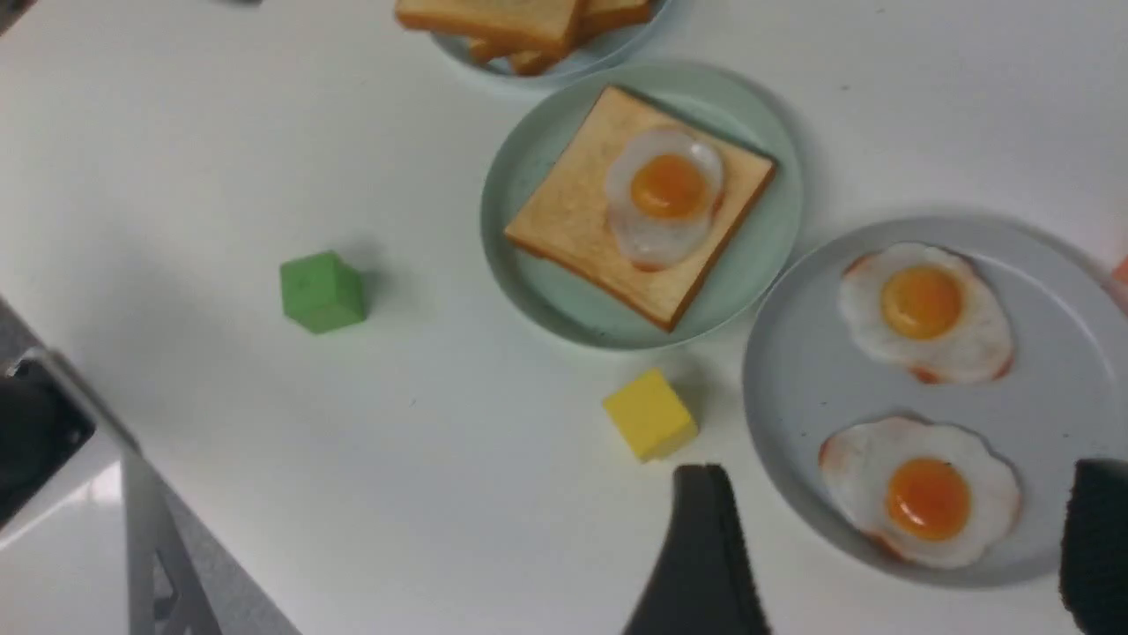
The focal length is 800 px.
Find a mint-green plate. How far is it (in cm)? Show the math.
Position in the image: (691, 89)
Opposite edges: (481, 206), (802, 206)
Apparent size = 802 - 481 = 321 px
Physical size ~ 18.8 cm
Distance = focal length * physical size / apparent size = 800 * 18.8 / 321 = 46.9 cm
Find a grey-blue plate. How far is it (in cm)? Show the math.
Position in the image: (1043, 413)
Opposite edges: (935, 218), (935, 583)
Apparent size = 583 - 218 = 365 px
Physical size ~ 18.5 cm
Distance = focal length * physical size / apparent size = 800 * 18.5 / 365 = 40.5 cm
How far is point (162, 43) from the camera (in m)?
0.622
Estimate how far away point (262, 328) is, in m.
0.512
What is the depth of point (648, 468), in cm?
42.7
